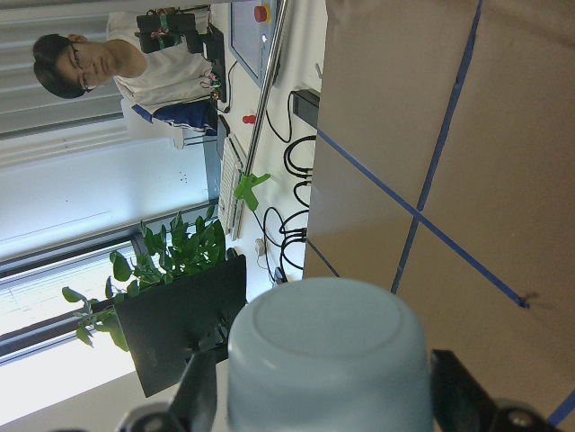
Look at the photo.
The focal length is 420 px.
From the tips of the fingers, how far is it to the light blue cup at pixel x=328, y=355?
5.3 centimeters
